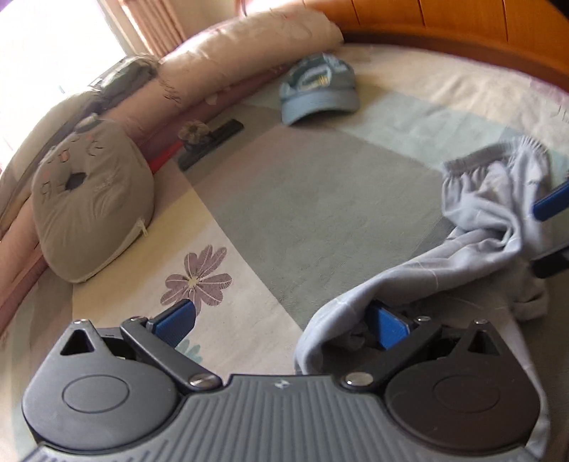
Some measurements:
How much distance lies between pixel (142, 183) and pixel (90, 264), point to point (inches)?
7
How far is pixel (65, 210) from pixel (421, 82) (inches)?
31
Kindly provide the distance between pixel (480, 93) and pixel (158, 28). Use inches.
88
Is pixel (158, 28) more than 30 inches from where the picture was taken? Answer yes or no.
Yes.
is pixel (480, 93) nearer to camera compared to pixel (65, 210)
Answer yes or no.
Yes.
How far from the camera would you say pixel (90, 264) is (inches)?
16
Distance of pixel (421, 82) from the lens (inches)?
16
